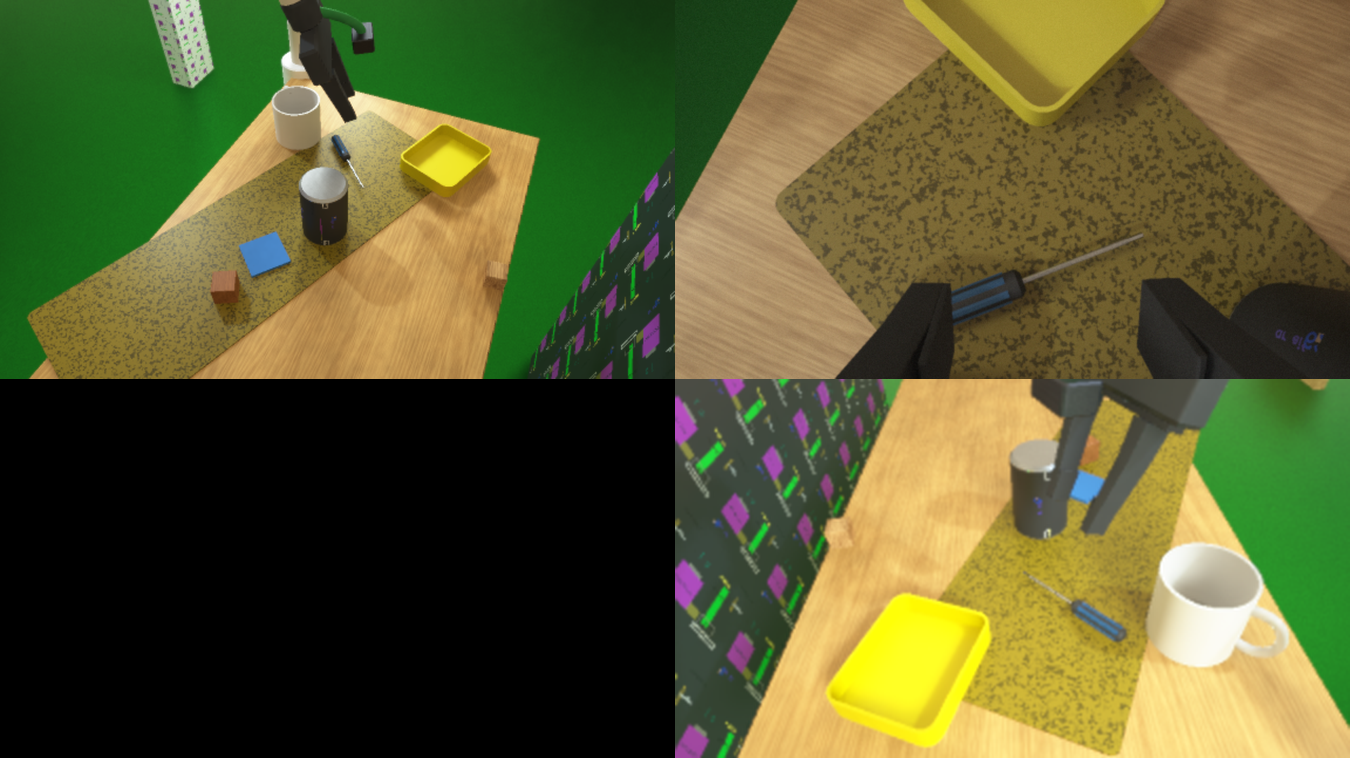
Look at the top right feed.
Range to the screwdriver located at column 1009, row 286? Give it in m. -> 0.217 m
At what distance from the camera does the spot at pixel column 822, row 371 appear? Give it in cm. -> 23.0 cm
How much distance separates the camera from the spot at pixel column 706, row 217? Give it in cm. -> 24.4 cm
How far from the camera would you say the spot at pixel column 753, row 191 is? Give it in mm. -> 246 mm
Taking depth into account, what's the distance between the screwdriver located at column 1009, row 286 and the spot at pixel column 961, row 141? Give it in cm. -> 9.7 cm
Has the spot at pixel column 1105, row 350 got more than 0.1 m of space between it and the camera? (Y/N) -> Y
